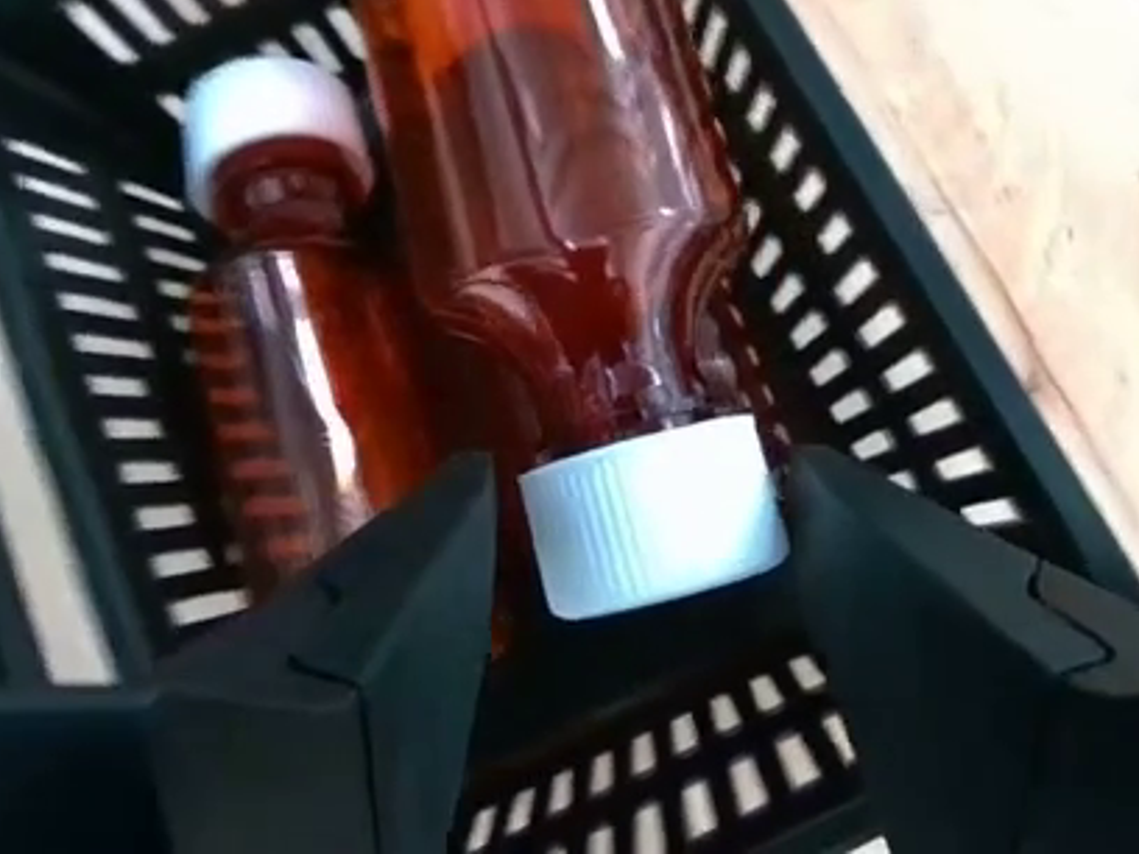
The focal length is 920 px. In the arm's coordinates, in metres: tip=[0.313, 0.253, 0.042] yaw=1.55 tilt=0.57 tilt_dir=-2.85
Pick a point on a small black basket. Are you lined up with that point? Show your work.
Small black basket: at (665, 740)
Where the gripper would land: (664, 507)
Error right in the image: about -0.005 m
Error up in the image: about -0.037 m
Image right, in the arm's axes = (cos(yaw), sin(yaw)) = (cos(1.55), sin(1.55)) = (0.021, 1.000)
Image up, in the arm's axes = (-sin(yaw), cos(yaw)) = (-1.000, 0.021)
Move = error right * image right + error up * image up = -0.005 * (0.021, 1.000) + (-0.037) * (-1.000, 0.021) = (0.037, -0.006) m
Goal = tip + move = (0.313, 0.253) + (0.037, -0.006) = (0.350, 0.247) m
Distance to move = sqrt(0.037^2 + (-0.006)^2) = 0.037 m
Lined up (within 0.02 m)? 0.037 >= 0.02, so no
